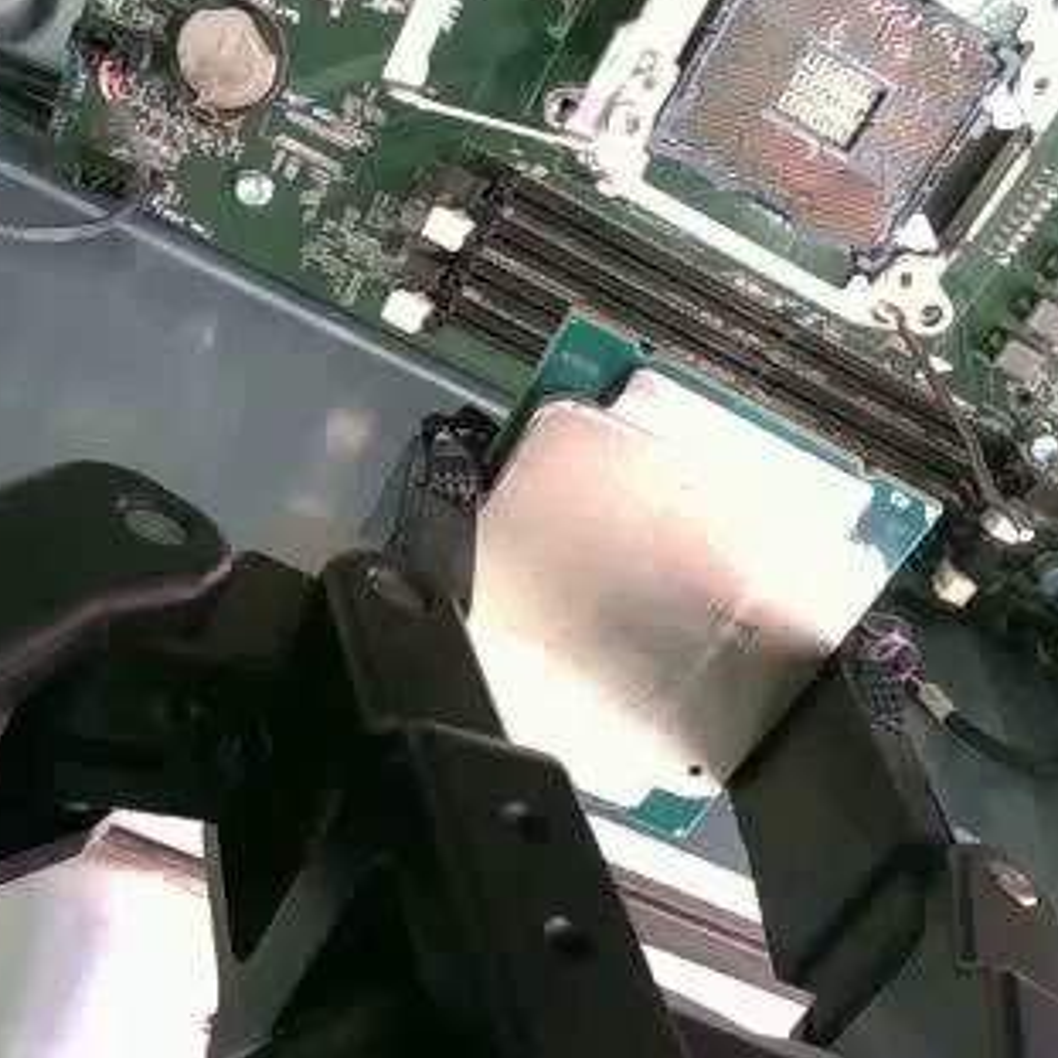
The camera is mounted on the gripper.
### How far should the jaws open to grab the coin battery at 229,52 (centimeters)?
Approximately 2.2 cm.

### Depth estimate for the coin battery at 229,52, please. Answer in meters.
Approximately 0.272 m.

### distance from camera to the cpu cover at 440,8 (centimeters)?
Approximately 22.8 cm.

